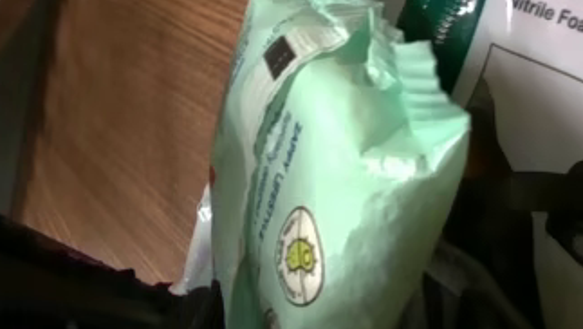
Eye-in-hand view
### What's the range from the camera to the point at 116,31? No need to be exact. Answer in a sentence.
From where the picture was taken, the point at 116,31 is about 27cm away.

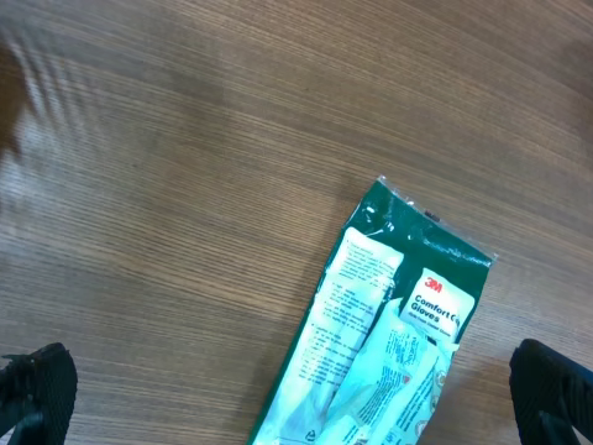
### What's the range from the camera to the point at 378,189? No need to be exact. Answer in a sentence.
From where the picture was taken, the point at 378,189 is about 31cm away.

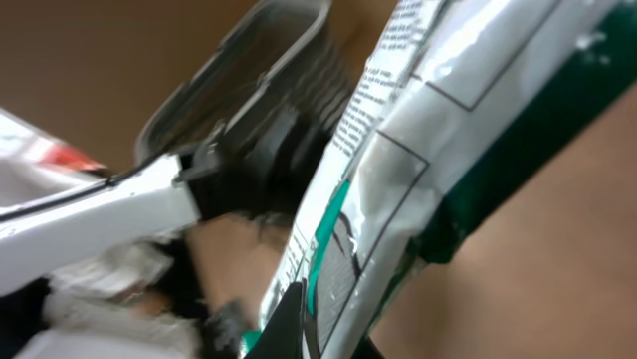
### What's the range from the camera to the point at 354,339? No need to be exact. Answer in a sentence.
From where the picture was taken, the point at 354,339 is about 6cm away.

